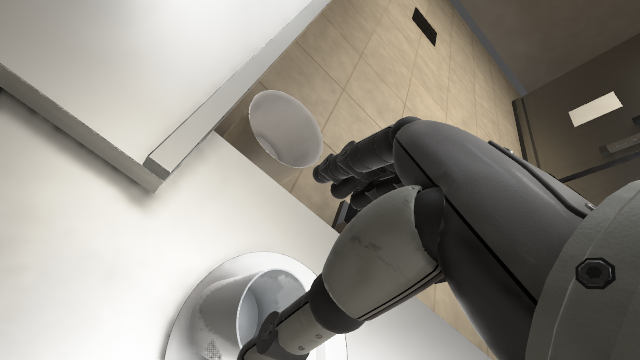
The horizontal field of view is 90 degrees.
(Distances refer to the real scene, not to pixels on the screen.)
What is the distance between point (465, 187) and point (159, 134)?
15.72 inches

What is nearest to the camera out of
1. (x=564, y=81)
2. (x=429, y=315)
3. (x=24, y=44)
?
(x=24, y=44)

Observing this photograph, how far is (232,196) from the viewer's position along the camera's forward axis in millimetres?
482

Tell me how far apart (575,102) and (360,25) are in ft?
12.982

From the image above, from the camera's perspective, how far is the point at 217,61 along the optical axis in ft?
1.650

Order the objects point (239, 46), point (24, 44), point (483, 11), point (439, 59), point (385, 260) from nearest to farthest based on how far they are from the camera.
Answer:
point (385, 260), point (24, 44), point (239, 46), point (439, 59), point (483, 11)

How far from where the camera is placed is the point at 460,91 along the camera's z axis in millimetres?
4375

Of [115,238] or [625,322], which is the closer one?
[625,322]

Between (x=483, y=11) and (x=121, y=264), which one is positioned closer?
(x=121, y=264)

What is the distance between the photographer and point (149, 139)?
0.383 metres

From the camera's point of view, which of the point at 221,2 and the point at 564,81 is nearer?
the point at 221,2

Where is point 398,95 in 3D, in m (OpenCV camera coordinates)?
(0.741, -0.798, 3.051)

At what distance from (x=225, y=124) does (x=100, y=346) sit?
4.548ft

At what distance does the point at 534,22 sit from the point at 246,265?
28.470ft

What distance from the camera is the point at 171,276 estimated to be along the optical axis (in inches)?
15.15

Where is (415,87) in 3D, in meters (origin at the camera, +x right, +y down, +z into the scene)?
(1.006, -0.974, 3.402)

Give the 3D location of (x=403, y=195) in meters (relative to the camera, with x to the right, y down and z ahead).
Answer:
(0.020, 0.004, 0.079)

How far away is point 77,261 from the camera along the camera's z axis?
13.14 inches

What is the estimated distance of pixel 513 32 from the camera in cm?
711.6

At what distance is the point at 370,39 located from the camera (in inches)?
124.32

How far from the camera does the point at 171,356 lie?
0.340 meters

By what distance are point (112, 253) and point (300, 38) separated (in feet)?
7.536

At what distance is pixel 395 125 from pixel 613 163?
518.3 centimetres
